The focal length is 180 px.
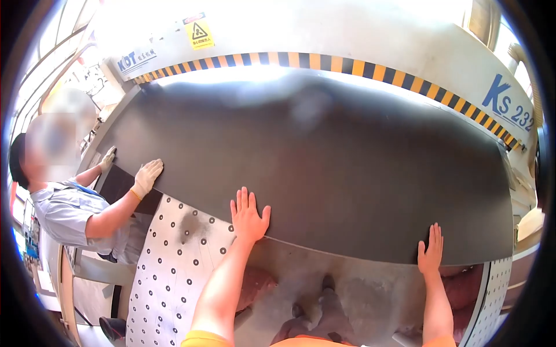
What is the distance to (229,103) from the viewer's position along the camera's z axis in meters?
0.793

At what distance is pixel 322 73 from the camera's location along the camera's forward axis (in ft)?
2.383

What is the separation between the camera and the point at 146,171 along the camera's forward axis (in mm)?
607

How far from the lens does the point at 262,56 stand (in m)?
0.756

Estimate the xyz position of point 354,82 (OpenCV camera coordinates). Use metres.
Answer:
(0.339, -0.387, 0.679)

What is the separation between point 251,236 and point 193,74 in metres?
1.082

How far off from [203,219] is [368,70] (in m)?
0.905

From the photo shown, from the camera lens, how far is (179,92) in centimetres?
98.9

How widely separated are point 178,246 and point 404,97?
3.701 ft

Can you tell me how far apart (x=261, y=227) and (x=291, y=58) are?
0.734 meters

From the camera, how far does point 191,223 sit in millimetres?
539

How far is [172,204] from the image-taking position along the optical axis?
58.6cm

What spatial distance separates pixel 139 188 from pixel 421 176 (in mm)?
1272

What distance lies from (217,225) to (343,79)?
78.3 centimetres

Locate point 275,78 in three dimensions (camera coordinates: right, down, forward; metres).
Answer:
(-0.016, -0.429, 0.770)

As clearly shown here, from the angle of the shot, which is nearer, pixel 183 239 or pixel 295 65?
pixel 183 239

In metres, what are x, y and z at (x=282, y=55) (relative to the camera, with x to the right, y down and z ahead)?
(0.016, -0.539, 0.724)

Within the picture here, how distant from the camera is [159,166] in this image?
25.90 inches

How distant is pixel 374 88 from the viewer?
0.657m
